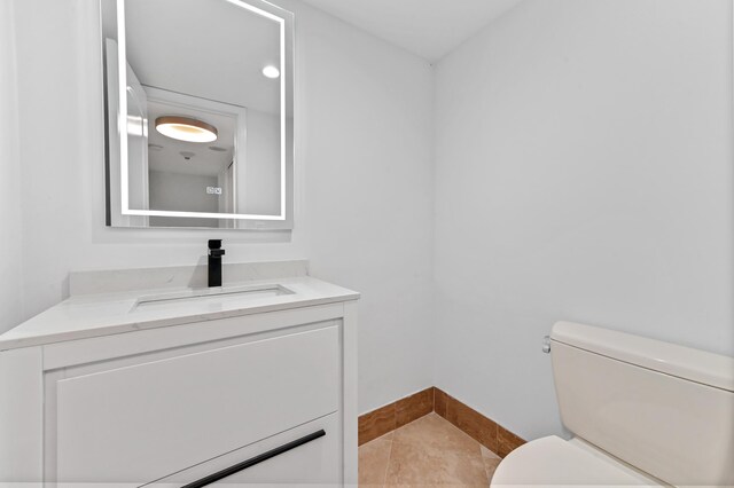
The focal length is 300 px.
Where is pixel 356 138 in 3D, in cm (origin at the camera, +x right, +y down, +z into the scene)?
(-6, -55, 156)

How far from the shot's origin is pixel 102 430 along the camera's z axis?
2.23ft

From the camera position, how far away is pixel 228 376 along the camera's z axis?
815 millimetres

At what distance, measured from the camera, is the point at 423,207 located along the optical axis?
1.84 meters

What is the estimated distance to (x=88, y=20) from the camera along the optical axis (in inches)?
39.3

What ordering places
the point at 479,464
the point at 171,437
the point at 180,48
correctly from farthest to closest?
the point at 479,464 > the point at 180,48 > the point at 171,437

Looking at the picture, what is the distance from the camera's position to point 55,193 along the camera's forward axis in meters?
0.97

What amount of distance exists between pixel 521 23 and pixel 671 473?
1.74m

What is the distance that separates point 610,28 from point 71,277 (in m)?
2.06

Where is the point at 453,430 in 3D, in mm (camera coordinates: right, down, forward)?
(484, 1042, 1691)

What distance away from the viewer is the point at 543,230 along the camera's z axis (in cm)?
133

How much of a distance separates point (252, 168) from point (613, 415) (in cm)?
156

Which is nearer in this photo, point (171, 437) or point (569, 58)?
point (171, 437)

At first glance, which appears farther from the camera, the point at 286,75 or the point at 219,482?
the point at 286,75

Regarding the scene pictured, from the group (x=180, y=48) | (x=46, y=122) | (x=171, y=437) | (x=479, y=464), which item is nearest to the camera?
(x=171, y=437)

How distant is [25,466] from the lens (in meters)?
0.62

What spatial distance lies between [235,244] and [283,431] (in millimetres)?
724

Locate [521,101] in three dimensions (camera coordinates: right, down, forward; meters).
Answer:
(0.71, -0.66, 1.40)

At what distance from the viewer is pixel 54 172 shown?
3.18 ft

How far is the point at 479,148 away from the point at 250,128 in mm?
1132

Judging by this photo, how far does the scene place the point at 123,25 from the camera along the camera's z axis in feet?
3.42

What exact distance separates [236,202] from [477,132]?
125 cm
